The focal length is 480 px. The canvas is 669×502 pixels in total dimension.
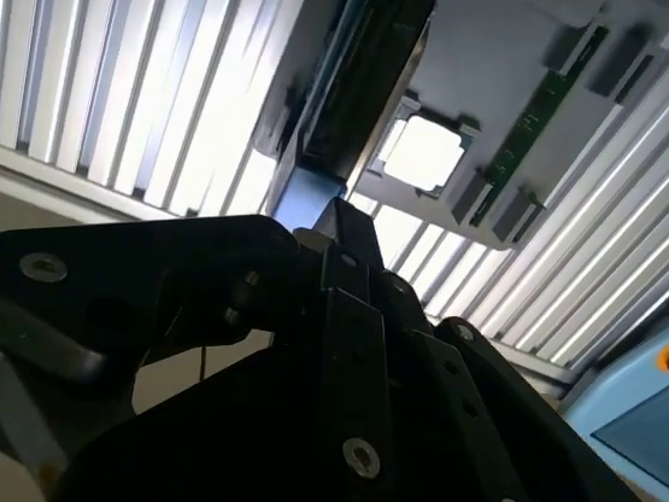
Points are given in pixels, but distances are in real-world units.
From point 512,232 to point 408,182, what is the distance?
0.08m

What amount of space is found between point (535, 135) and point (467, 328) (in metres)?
0.21

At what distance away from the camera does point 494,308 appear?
39.9 centimetres

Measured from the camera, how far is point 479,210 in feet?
1.04

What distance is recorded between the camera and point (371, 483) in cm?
6.1

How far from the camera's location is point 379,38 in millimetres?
148

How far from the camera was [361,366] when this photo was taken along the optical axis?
8.2 cm

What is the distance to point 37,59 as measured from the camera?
0.29m

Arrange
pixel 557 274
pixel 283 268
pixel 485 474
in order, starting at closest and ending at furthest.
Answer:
pixel 485 474, pixel 283 268, pixel 557 274

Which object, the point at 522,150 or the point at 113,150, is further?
the point at 113,150

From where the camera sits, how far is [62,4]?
273mm

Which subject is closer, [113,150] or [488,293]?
[113,150]

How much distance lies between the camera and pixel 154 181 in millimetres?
332

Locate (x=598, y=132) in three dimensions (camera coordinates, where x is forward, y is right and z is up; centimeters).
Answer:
(32.2, 17.8, 8.0)

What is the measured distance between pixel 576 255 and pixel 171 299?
0.36 m

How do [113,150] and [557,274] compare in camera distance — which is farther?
[557,274]

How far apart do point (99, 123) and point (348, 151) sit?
0.22 m

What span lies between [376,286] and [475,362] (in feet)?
0.10

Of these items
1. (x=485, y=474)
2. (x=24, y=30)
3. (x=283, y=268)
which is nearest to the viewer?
(x=485, y=474)

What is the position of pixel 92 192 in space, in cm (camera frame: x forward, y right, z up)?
(33.5, -17.3, 4.2)

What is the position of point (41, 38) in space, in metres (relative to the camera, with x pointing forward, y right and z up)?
(0.282, -0.178, 0.129)

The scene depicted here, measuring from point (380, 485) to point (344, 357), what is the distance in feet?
0.08

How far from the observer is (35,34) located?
28.1 cm
